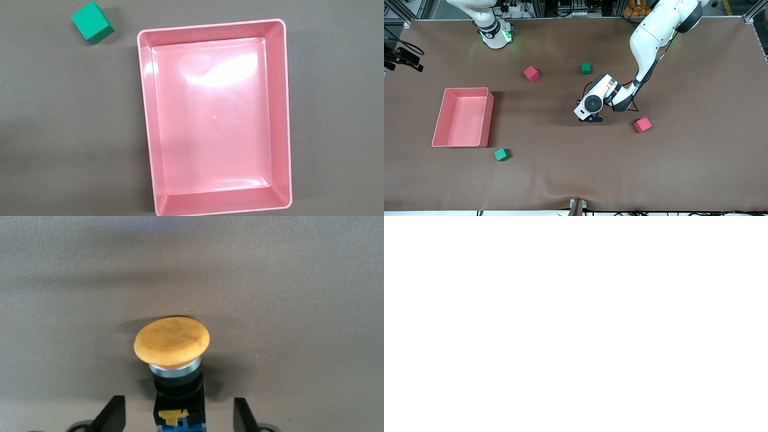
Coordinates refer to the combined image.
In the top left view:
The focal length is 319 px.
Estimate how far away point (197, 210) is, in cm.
57.6
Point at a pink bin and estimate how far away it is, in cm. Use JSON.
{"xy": [284, 112], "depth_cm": 54.5}
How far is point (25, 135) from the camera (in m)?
0.63
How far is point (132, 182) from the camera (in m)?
0.65
